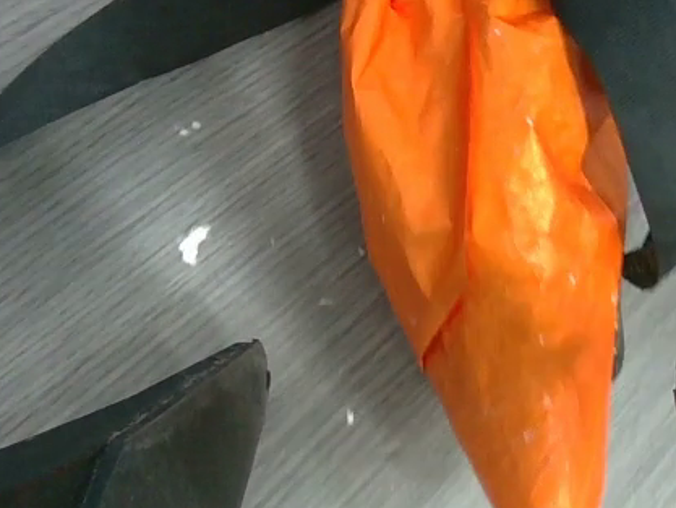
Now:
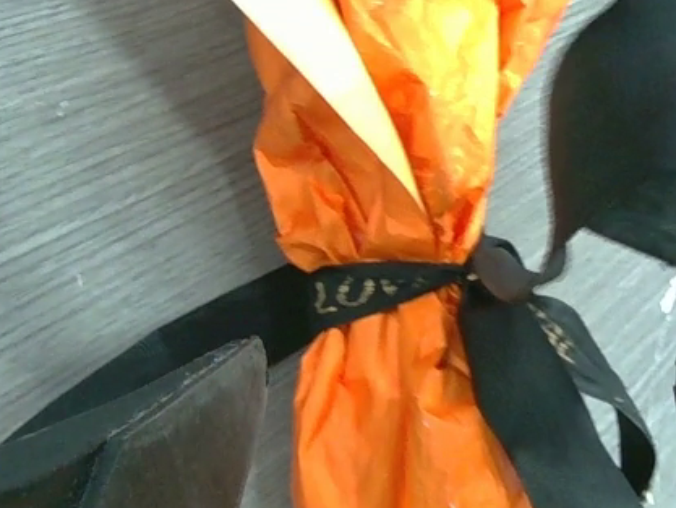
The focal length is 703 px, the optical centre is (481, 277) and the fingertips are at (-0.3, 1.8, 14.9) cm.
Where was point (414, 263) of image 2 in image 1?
out of view
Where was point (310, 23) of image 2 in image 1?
out of view
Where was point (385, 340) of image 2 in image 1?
out of view
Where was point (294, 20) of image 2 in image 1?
out of view
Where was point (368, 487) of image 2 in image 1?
[431, 115]
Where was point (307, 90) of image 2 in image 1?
out of view
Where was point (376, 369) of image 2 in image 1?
out of view
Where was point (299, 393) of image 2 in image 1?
[345, 21]
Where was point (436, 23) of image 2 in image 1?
out of view
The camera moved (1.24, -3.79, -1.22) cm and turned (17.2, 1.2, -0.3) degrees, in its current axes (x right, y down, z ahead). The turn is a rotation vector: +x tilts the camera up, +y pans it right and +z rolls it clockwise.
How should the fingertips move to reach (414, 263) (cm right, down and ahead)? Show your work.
Match in image 1: out of view, so can't triangulate
Depth by eye: about 18.1 cm
Right of the camera = (x - centre x) * depth / focal length = (414 - 481) * 18.1 / 703 = -1.7 cm
Down from the camera = (y - centre y) * depth / focal length = (263 - 277) * 18.1 / 703 = -0.4 cm
Offset = (right, down, depth) - fingertips = (-1.7, -0.4, 18.1) - (-0.3, 1.8, 14.9) = (-1.4, -2.2, 3.2) cm
Is that point where the fingertips would close? no
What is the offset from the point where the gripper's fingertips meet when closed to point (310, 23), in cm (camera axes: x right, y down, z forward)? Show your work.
Match in image 1: out of view, so can't triangulate
Depth by eye: about 15.1 cm
Right of the camera = (x - centre x) * depth / focal length = (310 - 481) * 15.1 / 703 = -3.7 cm
Down from the camera = (y - centre y) * depth / focal length = (23 - 277) * 15.1 / 703 = -5.5 cm
Offset = (right, down, depth) - fingertips = (-3.7, -5.5, 15.1) - (-0.3, 1.8, 14.9) = (-3.4, -7.3, 0.2) cm
Is that point where the fingertips would close? no
